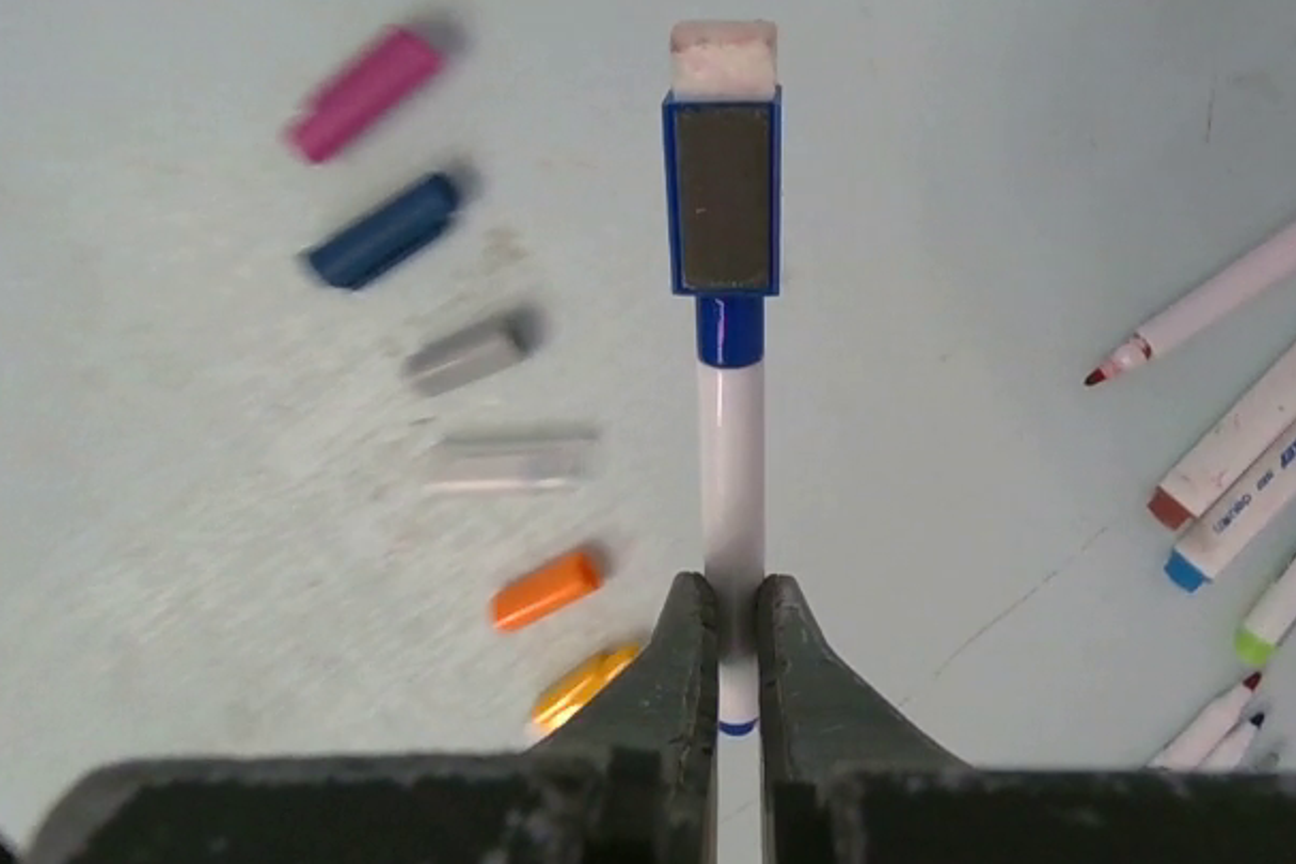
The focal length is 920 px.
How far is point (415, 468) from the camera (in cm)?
25.4
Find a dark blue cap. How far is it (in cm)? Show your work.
Location: (374, 244)
Edges: (321, 278), (456, 188)
Apparent span = √((456 − 321)² + (278 − 188)²) = 162 px
Real span ≈ 4.1 cm
Distance from the camera = focal length × real span ÷ apparent span = 920 × 4.1 ÷ 162 = 23.3 cm
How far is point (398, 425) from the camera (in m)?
0.250
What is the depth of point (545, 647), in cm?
27.0
